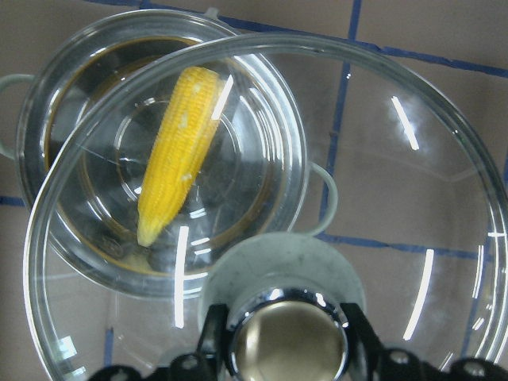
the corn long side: 18.0 cm
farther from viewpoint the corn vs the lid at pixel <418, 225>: the lid
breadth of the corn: 4.9 cm
